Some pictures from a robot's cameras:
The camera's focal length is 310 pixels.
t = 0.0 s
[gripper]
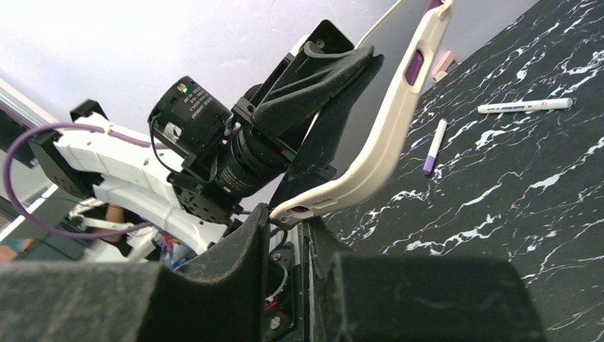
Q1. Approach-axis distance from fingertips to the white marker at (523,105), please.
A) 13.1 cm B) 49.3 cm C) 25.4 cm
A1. C)

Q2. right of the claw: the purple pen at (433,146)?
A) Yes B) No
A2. A)

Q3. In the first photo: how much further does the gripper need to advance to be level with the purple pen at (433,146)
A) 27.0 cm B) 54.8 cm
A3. A)

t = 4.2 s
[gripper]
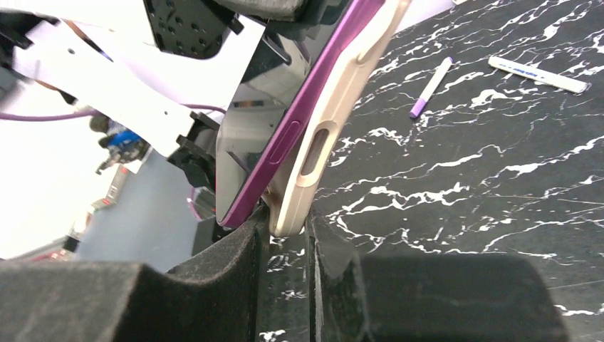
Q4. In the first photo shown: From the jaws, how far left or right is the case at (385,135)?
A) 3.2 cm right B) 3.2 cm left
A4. A)

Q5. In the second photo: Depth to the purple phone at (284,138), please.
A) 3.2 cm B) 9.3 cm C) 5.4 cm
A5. B)

